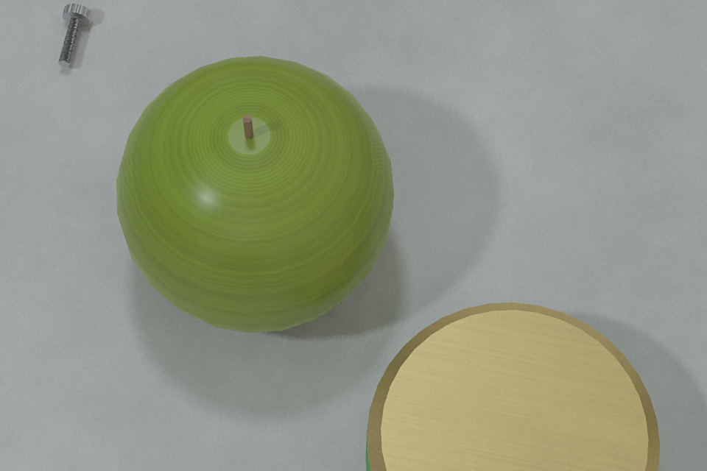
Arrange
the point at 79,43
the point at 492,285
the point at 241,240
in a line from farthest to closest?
the point at 79,43, the point at 492,285, the point at 241,240

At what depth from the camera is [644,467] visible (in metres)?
0.497

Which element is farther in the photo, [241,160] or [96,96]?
[96,96]

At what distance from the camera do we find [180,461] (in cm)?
53.3

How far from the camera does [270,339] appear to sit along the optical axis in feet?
1.804

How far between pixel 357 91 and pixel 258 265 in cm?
11.4

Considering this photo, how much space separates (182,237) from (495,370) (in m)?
0.099

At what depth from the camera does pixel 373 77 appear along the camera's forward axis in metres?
0.588

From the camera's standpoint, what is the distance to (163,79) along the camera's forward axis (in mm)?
588

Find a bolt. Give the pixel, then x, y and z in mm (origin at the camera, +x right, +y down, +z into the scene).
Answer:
[75,22], at (-94, -72, 589)

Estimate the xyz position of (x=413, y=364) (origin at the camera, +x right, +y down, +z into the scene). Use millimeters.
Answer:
(18, 38, 509)

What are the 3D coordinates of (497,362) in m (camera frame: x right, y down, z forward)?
(0.042, 0.037, 0.510)

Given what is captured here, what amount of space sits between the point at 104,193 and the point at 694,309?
0.194 meters

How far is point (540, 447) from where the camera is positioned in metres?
0.499

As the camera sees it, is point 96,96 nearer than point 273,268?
No

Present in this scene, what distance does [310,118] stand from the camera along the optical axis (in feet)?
1.634

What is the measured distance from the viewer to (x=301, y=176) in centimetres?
49.1

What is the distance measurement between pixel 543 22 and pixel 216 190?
0.162 metres
